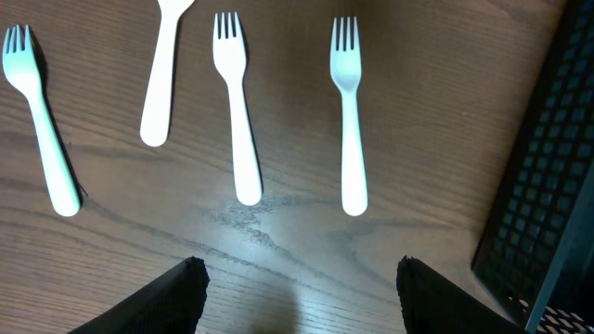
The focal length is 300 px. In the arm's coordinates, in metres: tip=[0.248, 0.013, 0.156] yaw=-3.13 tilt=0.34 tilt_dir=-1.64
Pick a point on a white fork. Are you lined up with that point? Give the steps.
White fork: pixel (19, 65)
Going straight down, the gripper lands at: (293, 184)
Gap right in the picture ≈ -0.217 m
Gap up in the picture ≈ 0.097 m
Picture right, in the arm's axes = (cos(yaw), sin(yaw)) = (cos(-3.13), sin(-3.13)) = (-1.000, -0.012)
Picture up, in the arm's axes = (-sin(yaw), cos(yaw)) = (0.012, -1.000)
Move = gap right * picture right + gap up * picture up = -0.217 * (-1.000, -0.012) + 0.097 * (0.012, -1.000) = (0.218, -0.094) m
Goal = tip + move = (0.248, 0.013) + (0.218, -0.094) = (0.466, -0.081) m
Distance to move = sqrt(0.218^2 + (-0.094)^2) = 0.237 m
Lined up (within 0.02 m)? 0.237 >= 0.02, so no
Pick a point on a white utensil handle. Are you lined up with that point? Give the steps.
White utensil handle: pixel (354, 165)
Going straight down, the gripper lands at: (293, 184)
Gap right in the picture ≈ 0.051 m
Gap up in the picture ≈ 0.017 m
Picture right, in the arm's axes = (cos(yaw), sin(yaw)) = (cos(-3.13), sin(-3.13)) = (-1.000, -0.012)
Picture up, in the arm's axes = (-sin(yaw), cos(yaw)) = (0.012, -1.000)
Move = gap right * picture right + gap up * picture up = 0.051 * (-1.000, -0.012) + 0.017 * (0.012, -1.000) = (-0.051, -0.018) m
Goal = tip + move = (0.248, 0.013) + (-0.051, -0.018) = (0.197, -0.005) m
Distance to move = sqrt((-0.051)^2 + (-0.018)^2) = 0.054 m
Lined up (within 0.02 m)? 0.054 >= 0.02, so no
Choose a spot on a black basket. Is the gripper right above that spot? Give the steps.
Black basket: pixel (535, 251)
Going straight down, the gripper lands at: (293, 184)
Gap right in the picture ≈ 0.167 m
Gap up in the picture ≈ -0.036 m
Picture right, in the arm's axes = (cos(yaw), sin(yaw)) = (cos(-3.13), sin(-3.13)) = (-1.000, -0.012)
Picture up, in the arm's axes = (-sin(yaw), cos(yaw)) = (0.012, -1.000)
Move = gap right * picture right + gap up * picture up = 0.167 * (-1.000, -0.012) + (-0.036) * (0.012, -1.000) = (-0.167, 0.034) m
Goal = tip + move = (0.248, 0.013) + (-0.167, 0.034) = (0.081, 0.047) m
Distance to move = sqrt((-0.167)^2 + 0.034^2) = 0.170 m
Lined up (within 0.02 m)? 0.170 >= 0.02, so no
